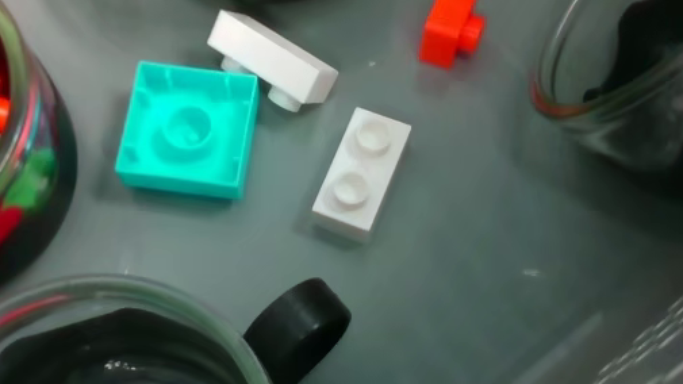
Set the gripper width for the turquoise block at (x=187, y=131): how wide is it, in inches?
I'd estimate 1.3 in.
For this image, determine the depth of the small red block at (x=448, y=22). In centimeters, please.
Depth: 21.4 cm.
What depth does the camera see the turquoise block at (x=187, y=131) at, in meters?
Its depth is about 0.214 m.
